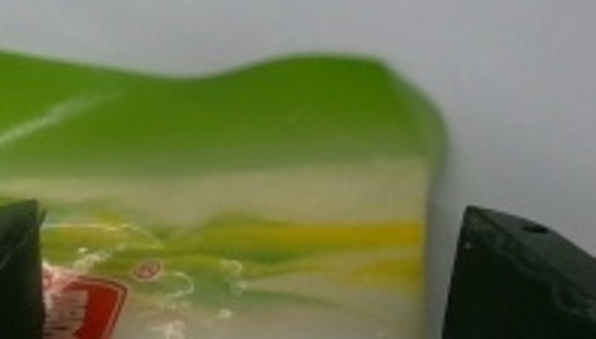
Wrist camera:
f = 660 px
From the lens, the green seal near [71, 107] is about 13 centimetres away.
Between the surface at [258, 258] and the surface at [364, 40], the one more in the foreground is the surface at [258, 258].
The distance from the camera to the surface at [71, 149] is 12 centimetres.
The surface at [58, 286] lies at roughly 9 centimetres from the camera.
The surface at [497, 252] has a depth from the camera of 9 centimetres.
